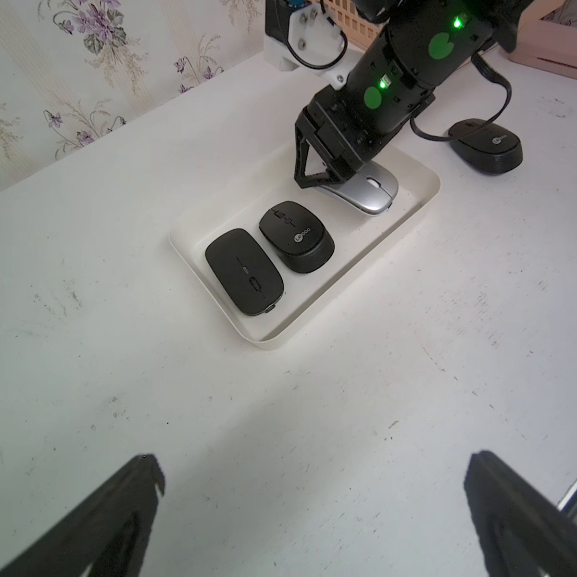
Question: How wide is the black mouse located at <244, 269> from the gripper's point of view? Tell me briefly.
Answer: Roughly 0.057 m.

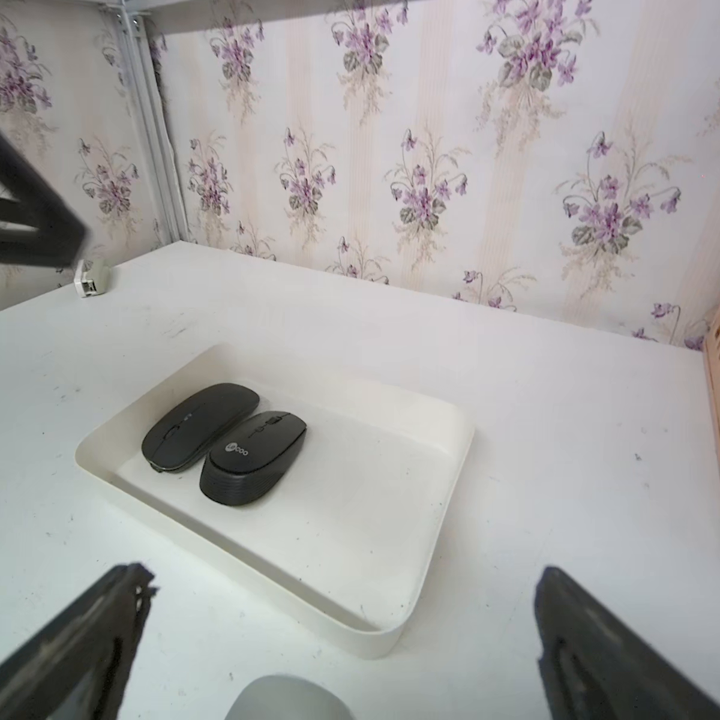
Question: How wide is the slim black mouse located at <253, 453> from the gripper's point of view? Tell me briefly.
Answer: Roughly 0.055 m.

